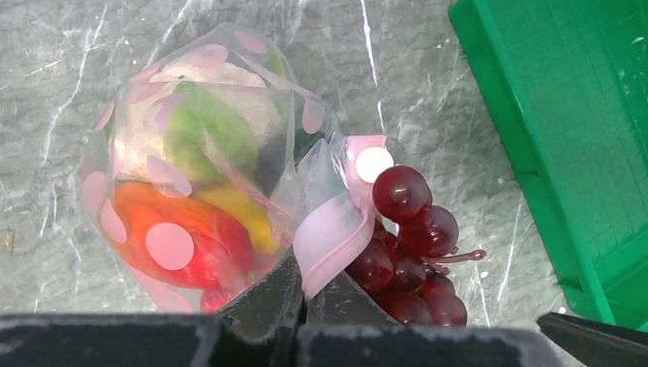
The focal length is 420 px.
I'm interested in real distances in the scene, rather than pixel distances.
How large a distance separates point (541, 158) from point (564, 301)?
0.186 m

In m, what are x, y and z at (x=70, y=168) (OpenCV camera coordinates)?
(-0.197, -0.011, 0.331)

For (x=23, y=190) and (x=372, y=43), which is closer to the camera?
(x=23, y=190)

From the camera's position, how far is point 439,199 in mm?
403

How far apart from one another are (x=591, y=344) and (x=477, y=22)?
0.267 m

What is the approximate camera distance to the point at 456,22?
390 mm

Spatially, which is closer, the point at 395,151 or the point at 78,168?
the point at 78,168

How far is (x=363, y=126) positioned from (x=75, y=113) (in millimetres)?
235

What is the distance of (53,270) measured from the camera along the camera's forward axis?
1.080ft

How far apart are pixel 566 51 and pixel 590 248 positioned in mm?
210

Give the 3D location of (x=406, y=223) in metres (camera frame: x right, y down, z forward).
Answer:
(0.031, 0.015, 0.158)

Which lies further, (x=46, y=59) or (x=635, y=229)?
(x=635, y=229)

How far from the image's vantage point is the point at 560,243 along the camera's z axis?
0.401 meters

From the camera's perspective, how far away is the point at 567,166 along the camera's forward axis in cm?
43.4

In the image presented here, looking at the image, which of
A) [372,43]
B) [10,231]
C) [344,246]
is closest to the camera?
[344,246]

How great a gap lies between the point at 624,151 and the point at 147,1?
1.621 ft

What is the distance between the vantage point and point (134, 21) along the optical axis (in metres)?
0.338

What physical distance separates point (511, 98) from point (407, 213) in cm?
25.2

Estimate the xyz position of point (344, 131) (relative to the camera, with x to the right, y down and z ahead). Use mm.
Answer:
(18, -46, 378)

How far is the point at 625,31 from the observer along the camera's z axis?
1.464 ft

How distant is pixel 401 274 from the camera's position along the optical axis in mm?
153

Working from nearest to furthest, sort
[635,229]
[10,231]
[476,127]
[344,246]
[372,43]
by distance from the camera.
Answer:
1. [344,246]
2. [10,231]
3. [372,43]
4. [476,127]
5. [635,229]

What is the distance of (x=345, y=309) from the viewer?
82mm
